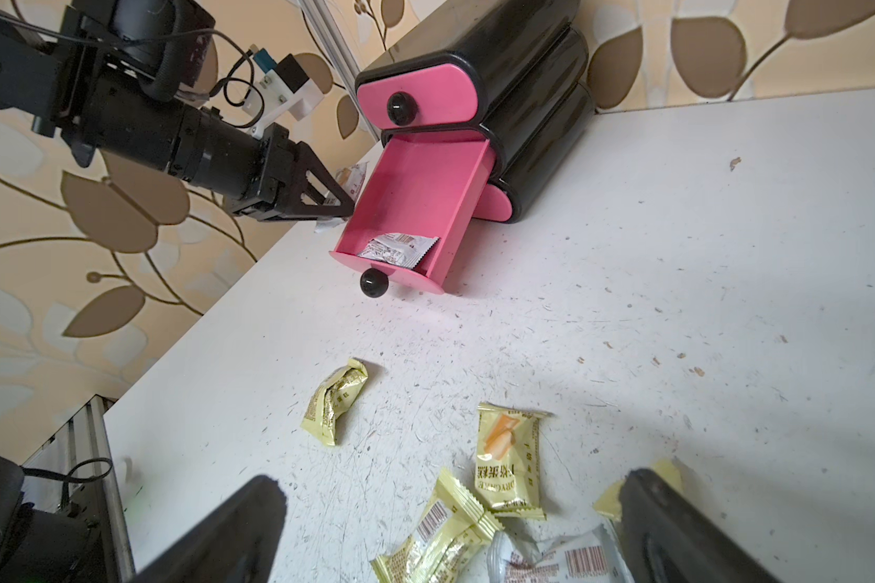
If a cursor that belongs on the yellow packet at (337, 392) sat on the white packet at (567, 575) instead, which way would it be off, left or right?
Answer:
right
Between the yellow packet at (337, 392) and the white packet at (567, 575), which would min() with key set to pixel x return, the yellow packet at (337, 392) or the white packet at (567, 575)?
Answer:
the yellow packet
If a radar at the camera scanned the scene, which of the white packet at (567, 575) or the yellow packet at (337, 392) would give the shorter echo delay?
Answer:
the white packet
